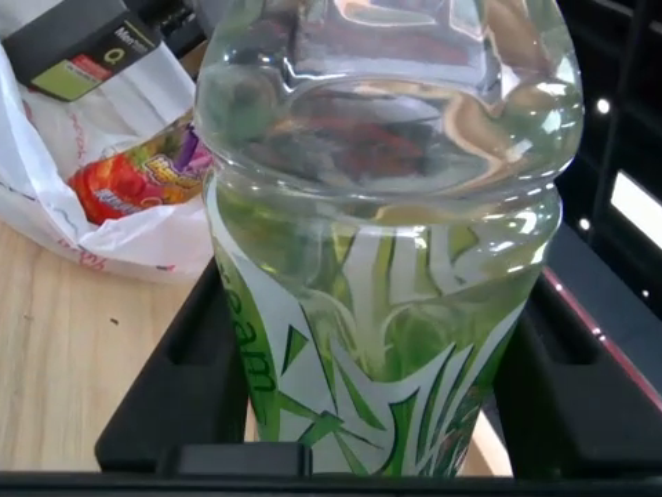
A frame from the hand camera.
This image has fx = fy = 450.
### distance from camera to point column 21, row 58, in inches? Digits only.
12.9

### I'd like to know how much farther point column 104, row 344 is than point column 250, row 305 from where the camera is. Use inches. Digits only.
7.2

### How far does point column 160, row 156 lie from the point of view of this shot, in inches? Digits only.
11.8

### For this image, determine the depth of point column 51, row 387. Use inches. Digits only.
8.4

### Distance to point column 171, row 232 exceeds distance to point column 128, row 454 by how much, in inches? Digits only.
8.8

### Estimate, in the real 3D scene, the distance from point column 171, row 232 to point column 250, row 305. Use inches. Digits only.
9.0

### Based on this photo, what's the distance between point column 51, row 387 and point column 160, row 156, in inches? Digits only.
6.1

